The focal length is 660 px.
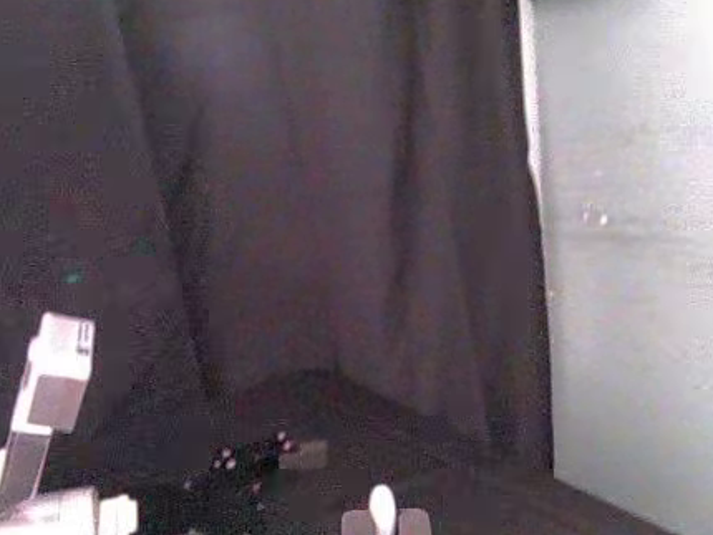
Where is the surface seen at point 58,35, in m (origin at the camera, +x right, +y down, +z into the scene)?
(-0.322, -0.252, 0.701)

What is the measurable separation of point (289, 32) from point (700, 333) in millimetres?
611

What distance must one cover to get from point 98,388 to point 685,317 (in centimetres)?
71.6

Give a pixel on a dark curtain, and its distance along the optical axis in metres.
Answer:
(227, 134), 0.810 metres

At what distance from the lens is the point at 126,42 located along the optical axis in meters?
0.735

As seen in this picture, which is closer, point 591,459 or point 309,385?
point 309,385

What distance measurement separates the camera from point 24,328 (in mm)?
744

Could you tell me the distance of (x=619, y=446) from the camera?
35.42 inches

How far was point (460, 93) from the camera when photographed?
0.875m

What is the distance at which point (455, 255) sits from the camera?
930mm

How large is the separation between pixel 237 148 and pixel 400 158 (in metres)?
0.219

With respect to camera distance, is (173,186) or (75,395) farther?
(173,186)

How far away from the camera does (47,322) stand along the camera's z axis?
1.016ft

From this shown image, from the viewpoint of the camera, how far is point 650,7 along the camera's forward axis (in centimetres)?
73.5

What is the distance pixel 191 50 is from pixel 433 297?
1.506 feet

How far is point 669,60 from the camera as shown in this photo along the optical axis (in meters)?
0.733

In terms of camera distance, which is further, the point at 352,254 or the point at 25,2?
the point at 352,254

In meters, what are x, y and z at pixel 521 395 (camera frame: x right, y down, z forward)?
(0.237, 0.184, 0.940)
